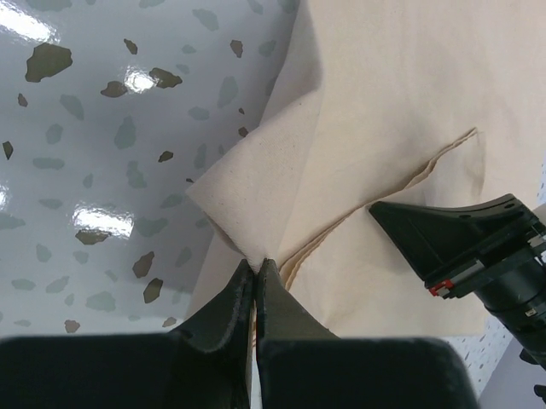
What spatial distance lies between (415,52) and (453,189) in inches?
7.20

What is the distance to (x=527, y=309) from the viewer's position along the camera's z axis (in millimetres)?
264

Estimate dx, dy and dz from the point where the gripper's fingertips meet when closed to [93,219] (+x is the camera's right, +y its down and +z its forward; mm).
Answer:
(-106, -17, 54)

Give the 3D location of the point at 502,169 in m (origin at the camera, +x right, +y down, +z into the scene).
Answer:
(0.321, -0.055, 0.470)

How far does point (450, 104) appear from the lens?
1.160 ft

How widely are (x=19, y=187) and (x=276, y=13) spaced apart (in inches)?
7.43

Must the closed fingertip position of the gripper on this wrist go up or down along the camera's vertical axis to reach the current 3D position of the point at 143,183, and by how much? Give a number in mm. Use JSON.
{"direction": "up", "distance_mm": 40}

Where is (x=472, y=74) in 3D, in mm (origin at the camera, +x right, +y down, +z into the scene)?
(210, -144, 357)

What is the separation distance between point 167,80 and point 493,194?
0.478 metres

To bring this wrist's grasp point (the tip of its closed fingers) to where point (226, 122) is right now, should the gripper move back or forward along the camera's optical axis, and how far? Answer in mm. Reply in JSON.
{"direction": "forward", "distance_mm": 80}

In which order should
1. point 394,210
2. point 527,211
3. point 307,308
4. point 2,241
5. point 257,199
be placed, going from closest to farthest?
1. point 257,199
2. point 2,241
3. point 527,211
4. point 394,210
5. point 307,308

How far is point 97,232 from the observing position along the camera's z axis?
0.677 ft

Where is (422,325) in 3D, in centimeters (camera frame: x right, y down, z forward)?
(20.9, 17.2, 47.9)

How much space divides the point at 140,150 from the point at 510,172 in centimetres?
51.5

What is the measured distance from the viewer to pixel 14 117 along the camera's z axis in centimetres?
16.6

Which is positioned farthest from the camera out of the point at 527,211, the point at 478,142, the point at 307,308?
the point at 478,142

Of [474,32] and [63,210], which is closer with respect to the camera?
[63,210]

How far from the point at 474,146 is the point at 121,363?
0.462 metres

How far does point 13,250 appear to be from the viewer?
7.29 inches

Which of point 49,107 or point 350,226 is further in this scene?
point 350,226

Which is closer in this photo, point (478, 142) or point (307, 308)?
point (307, 308)

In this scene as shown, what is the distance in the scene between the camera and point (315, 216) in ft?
0.996

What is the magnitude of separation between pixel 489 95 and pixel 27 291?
0.479m

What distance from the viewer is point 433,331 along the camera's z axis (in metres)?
0.507

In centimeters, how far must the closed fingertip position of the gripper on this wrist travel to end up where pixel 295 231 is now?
14.8

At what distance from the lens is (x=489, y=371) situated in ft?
2.626

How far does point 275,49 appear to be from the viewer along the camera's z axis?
23.0 cm
